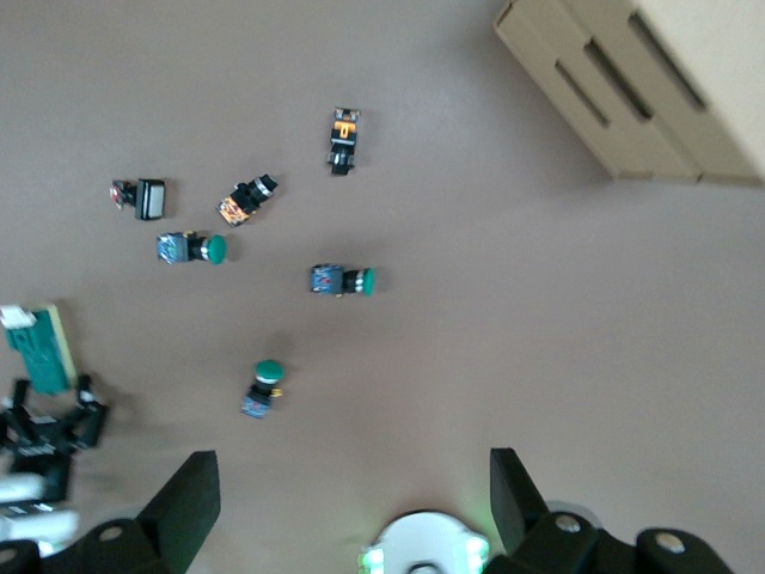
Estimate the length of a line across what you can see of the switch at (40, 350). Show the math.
Actual size ≈ 12.7 cm
Endpoints: (26, 308), (55, 394)
Apparent size = √((55 − 26)² + (394 − 308)²) = 91 px
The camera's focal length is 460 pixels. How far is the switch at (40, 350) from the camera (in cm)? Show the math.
Depth = focal length × actual size / apparent size = 460 × 12.7 / 91 = 64.2 cm
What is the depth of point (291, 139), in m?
0.573
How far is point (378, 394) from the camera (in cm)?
66.3
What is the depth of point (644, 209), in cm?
58.8
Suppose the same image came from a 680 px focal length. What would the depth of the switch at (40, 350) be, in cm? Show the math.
Depth = focal length × actual size / apparent size = 680 × 12.7 / 91 = 94.9 cm
